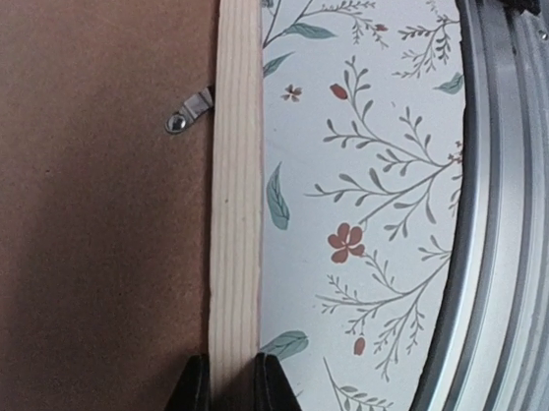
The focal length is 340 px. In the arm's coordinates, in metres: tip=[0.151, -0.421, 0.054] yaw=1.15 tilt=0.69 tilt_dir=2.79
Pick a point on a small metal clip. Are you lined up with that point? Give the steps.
Small metal clip: at (200, 103)
Spot straight below the gripper: (238, 342)
Error right in the image ≈ -0.017 m
Error up in the image ≈ 0.106 m
Image right, in the arm's axes = (cos(yaw), sin(yaw)) = (cos(1.15), sin(1.15)) = (0.408, 0.913)
Image up, in the arm's axes = (-sin(yaw), cos(yaw)) = (-0.913, 0.408)
Move = error right × image right + error up × image up = -0.017 × (0.408, 0.913) + 0.106 × (-0.913, 0.408) = (-0.104, 0.028) m
Goal = tip + move = (0.151, -0.421) + (-0.104, 0.028) = (0.047, -0.393) m
Length of the move = √((-0.104)² + 0.028²) = 0.108 m
Lined up (within 0.02 m)? 0.108 ≥ 0.02, so no
